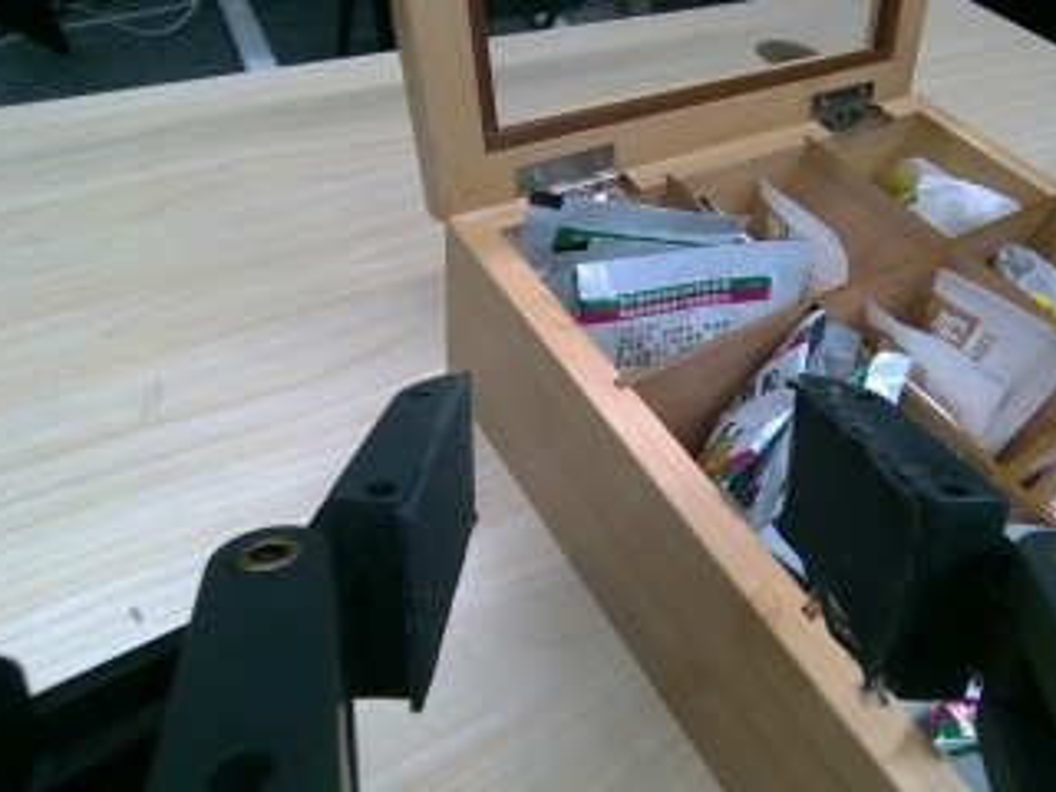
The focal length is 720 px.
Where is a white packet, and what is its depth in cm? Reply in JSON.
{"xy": [1018, 351], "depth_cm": 22.3}
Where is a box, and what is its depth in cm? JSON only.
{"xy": [810, 120], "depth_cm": 28.5}
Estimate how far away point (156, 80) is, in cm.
152.2
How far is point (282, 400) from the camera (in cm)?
25.8
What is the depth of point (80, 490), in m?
0.226
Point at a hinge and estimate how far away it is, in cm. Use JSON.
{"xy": [575, 173], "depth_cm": 23.7}
